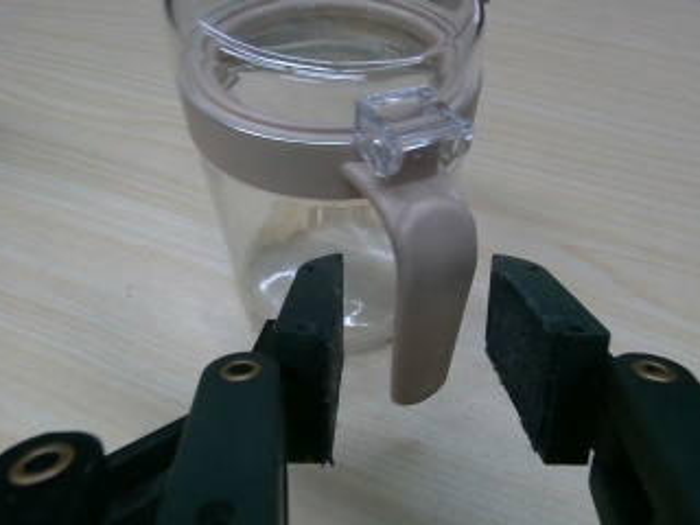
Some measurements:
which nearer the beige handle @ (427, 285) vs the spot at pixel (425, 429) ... beige handle @ (427, 285)
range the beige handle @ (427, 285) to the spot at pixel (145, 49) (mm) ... 315
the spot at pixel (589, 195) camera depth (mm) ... 231
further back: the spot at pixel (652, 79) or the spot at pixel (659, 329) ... spot at pixel (652, 79)
